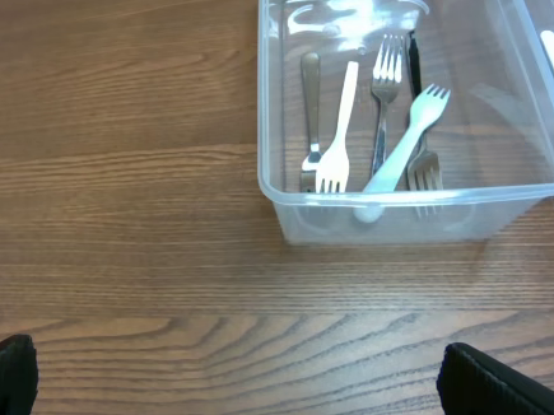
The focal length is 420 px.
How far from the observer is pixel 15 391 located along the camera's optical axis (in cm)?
8.2

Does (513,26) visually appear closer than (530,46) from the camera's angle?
No

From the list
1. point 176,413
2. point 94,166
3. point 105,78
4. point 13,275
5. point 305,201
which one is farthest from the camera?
point 105,78

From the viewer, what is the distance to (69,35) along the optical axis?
475 millimetres

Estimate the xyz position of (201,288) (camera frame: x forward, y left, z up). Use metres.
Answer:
(0.325, 0.060, -0.064)

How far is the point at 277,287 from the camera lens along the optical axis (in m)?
0.322

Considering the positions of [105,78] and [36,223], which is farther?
[105,78]

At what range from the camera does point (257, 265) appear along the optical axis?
1.084 ft

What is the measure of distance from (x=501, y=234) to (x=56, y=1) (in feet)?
1.851

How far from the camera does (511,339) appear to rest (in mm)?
296

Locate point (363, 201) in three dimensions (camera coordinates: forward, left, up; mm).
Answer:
(243, -49, 3)

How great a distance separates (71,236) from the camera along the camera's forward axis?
1.156 feet

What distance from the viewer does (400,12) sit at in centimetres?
44.7

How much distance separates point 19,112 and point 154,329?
0.956ft

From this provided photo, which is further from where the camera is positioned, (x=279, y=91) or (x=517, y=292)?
(x=279, y=91)

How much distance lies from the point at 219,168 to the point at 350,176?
0.116 meters

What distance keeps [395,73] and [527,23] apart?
126 millimetres

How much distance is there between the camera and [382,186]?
1.150ft

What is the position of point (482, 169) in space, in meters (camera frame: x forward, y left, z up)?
(0.357, -0.169, 0.031)

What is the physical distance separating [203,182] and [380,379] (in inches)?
8.34

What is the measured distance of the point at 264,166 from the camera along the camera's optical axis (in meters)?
0.259

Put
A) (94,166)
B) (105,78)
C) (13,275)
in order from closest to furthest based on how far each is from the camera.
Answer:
(13,275), (94,166), (105,78)

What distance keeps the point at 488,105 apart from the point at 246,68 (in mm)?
230
